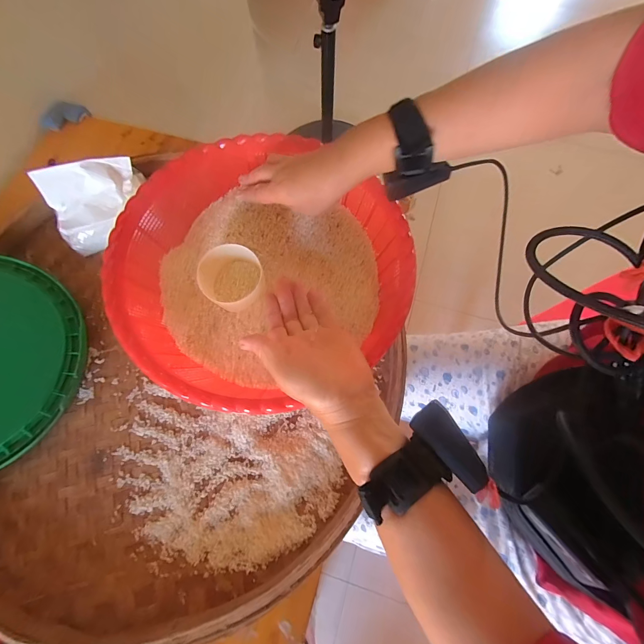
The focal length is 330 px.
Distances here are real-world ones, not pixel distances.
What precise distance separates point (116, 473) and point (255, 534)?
0.196 meters

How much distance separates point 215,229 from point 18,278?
292 mm

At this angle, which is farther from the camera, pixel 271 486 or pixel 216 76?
pixel 216 76

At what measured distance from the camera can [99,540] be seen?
395mm

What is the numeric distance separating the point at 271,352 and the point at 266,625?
0.325m

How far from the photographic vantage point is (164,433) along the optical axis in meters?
0.431

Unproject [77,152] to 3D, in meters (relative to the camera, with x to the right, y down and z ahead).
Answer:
(-0.469, -0.326, 0.628)

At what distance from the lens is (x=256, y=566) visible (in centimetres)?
38.3

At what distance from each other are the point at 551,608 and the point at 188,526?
16.92 inches

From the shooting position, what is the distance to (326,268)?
48.3 cm

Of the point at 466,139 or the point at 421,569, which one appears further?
the point at 466,139

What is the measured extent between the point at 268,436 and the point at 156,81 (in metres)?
1.687

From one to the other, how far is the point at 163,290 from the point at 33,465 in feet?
0.921

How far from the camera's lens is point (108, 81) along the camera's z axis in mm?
1365

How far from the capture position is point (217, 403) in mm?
325

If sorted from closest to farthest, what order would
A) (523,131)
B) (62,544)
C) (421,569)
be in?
(421,569)
(523,131)
(62,544)

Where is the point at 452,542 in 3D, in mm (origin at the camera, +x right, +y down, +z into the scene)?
(92, 156, 230)

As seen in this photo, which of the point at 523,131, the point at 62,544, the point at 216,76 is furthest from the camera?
the point at 216,76

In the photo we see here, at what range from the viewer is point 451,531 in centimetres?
23.3

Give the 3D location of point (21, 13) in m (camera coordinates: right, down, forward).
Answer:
(-1.016, -1.046, 1.107)

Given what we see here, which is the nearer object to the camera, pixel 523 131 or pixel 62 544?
pixel 523 131

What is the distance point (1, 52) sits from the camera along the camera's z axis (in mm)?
1167

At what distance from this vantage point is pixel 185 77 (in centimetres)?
142.1
